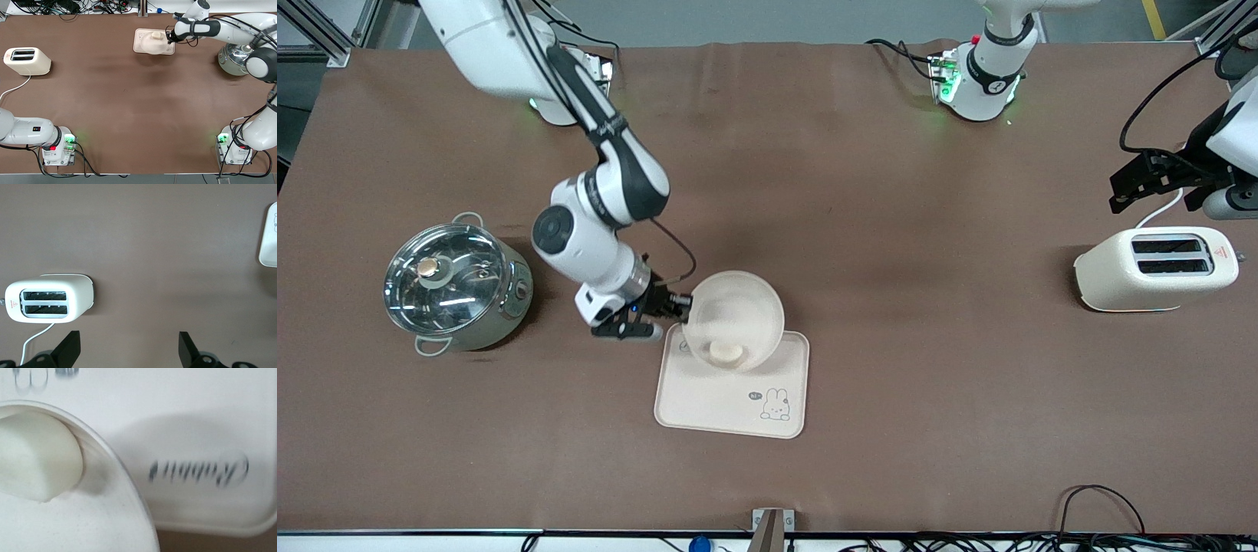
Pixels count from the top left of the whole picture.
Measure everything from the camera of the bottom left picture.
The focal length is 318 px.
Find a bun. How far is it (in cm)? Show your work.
Position in the image: (24, 461)
Opposite edges: (10, 415), (39, 501)
Apparent size = √((39 − 10)² + (501 − 415)²) = 91 px
True size ≈ 4.7 cm
Distance from the camera = focal length × true size ÷ apparent size = 318 × 4.7 ÷ 91 = 16.4 cm
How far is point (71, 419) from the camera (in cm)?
16.8
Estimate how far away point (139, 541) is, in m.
0.172
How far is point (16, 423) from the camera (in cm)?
16.1
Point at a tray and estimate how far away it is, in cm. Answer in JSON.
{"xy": [186, 387], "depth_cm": 26.2}
